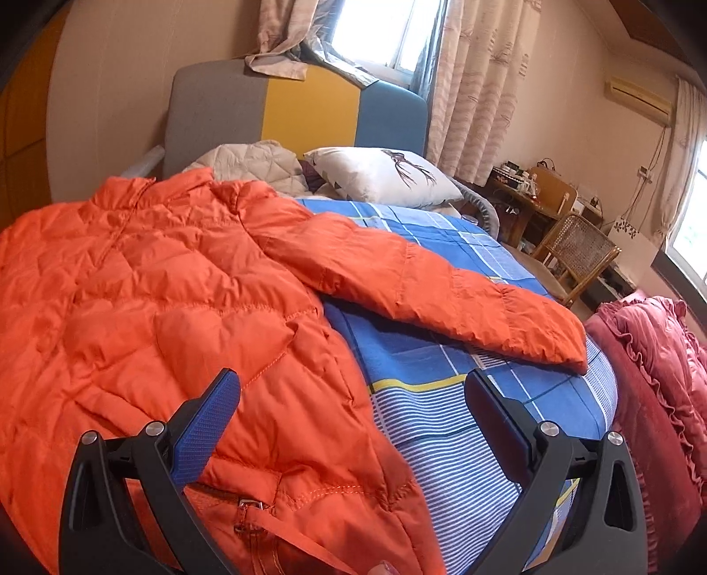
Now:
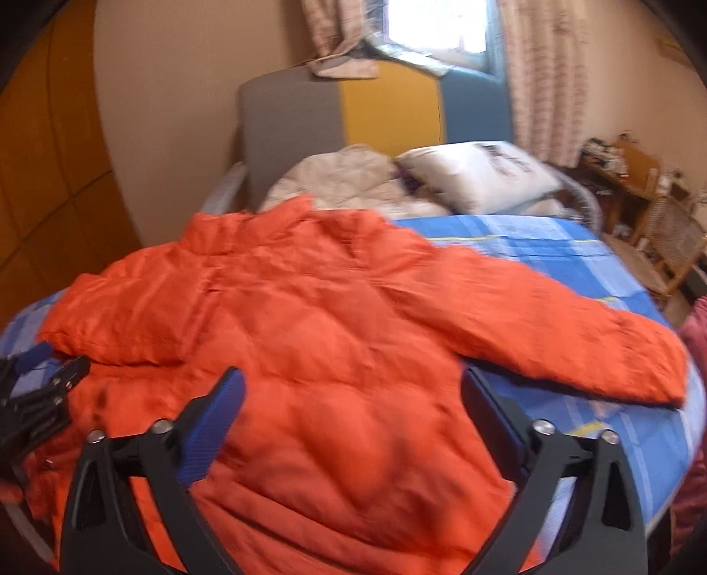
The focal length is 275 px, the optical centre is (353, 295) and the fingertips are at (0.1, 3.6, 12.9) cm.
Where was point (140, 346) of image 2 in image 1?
[39, 276]
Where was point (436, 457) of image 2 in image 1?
[280, 363]
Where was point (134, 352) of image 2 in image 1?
[33, 281]
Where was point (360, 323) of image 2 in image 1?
[230, 260]
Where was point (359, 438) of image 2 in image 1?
[208, 343]
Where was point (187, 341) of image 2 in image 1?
[80, 271]
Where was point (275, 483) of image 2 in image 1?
[126, 382]
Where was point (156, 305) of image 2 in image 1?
[60, 244]
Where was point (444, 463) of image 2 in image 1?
[287, 368]
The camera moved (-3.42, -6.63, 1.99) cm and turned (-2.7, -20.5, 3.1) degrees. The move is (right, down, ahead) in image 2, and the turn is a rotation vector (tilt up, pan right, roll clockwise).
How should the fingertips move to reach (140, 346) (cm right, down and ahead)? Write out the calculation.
Same point in image 1: (39, 276)
Lens distortion: too large to triangulate
Estimated depth ≈ 22.2 cm
Right of the camera ≈ -22.6 cm
Down from the camera ≈ 5.5 cm
From the fingertips = (right, down, depth) - fingertips = (-22.6, 5.5, 22.2) - (0.1, 3.6, 12.9) = (-22.7, 1.9, 9.3) cm
Is that point where the fingertips would close? no
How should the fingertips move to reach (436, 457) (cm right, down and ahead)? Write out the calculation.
Same point in image 1: (280, 363)
Lens distortion: too large to triangulate
Estimated depth ≈ 14.5 cm
Right of the camera ≈ 5.3 cm
Down from the camera ≈ 10.2 cm
From the fingertips = (right, down, depth) - fingertips = (5.3, 10.2, 14.5) - (0.1, 3.6, 12.9) = (5.2, 6.6, 1.6) cm
Is that point where the fingertips would close? no
